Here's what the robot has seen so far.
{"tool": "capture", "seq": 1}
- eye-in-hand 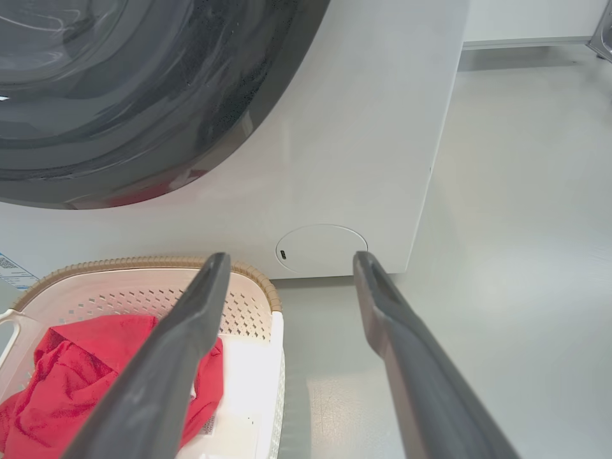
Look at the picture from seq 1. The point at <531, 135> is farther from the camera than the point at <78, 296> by twenty-six centimetres.
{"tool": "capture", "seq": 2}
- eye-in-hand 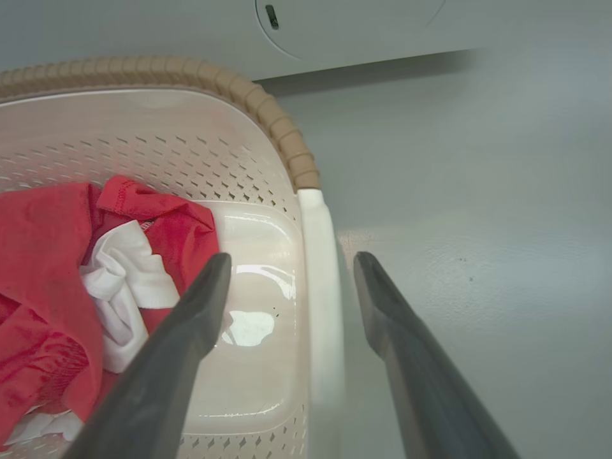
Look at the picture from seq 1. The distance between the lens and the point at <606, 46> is seventy-three centimetres.
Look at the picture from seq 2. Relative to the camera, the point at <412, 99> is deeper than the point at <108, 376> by six centimetres.
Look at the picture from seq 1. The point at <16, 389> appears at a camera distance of twenty-nine centimetres.
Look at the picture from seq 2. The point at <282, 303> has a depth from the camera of twenty-one centimetres.
